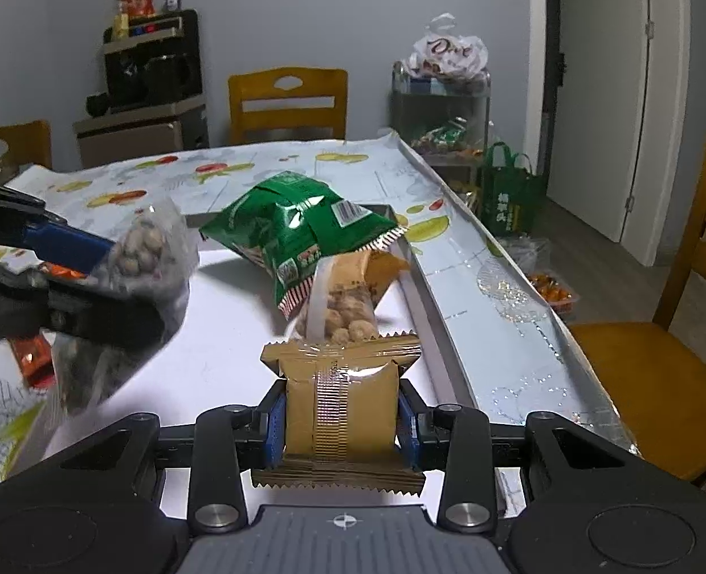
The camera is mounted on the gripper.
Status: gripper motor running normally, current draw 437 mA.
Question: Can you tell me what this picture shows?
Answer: It shows my gripper holding a small wrapped packet over a shallow tray of snack packages on a table in a home.

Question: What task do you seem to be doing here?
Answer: I seem to be picking up or sorting packaged snacks at a tray.

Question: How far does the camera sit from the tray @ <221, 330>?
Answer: Around 0.273 meters

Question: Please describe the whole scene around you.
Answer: I'm at a table with a patterned cloth, where a shallow white tray holds a shiny green bag and a clear-and-orange packet of round, nut-like pieces. My gripper holds a tan wrapped packet, and another gripper on the left holds a clear packet. Behind the table are wooden chairs, a dark appliance on a stand, a small rack with bags on it and a pale door.

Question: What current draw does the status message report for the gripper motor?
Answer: The status message reports a current draw of 437 mA.

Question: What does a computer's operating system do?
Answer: An operating system manages a computer's hardware and lets other programs run on it.

